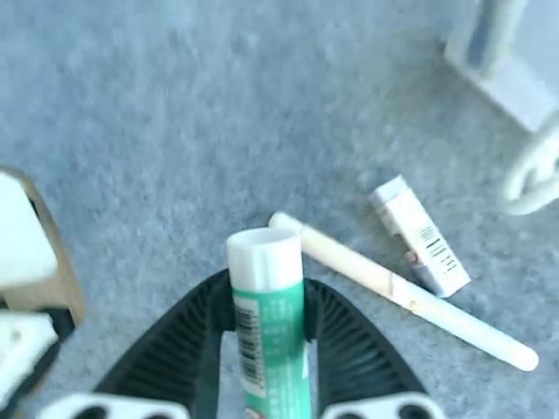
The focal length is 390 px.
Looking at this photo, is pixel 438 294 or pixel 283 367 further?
pixel 438 294

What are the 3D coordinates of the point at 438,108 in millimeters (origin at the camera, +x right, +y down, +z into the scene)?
(82, -56, 219)

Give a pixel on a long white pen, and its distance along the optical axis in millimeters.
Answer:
(402, 292), 183 millimeters

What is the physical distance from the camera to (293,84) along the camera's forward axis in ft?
0.70

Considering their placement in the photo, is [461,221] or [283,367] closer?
[283,367]

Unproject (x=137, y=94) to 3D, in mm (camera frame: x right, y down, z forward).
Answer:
(-78, -59, 203)

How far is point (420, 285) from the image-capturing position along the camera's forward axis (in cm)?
19.4

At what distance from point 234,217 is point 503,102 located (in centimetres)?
16.5

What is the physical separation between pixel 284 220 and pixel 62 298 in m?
0.10

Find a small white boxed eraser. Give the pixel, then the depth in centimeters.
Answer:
(419,236), 18.3 centimeters

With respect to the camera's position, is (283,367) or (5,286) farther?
(5,286)

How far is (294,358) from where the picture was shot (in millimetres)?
111

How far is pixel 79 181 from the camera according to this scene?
0.19 meters

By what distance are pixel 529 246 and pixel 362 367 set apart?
0.16m

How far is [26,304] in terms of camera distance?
0.575 feet

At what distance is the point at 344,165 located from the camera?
0.675 ft

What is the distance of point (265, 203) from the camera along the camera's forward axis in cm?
19.7

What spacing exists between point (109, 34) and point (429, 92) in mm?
176

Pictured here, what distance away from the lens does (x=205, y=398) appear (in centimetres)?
8.1
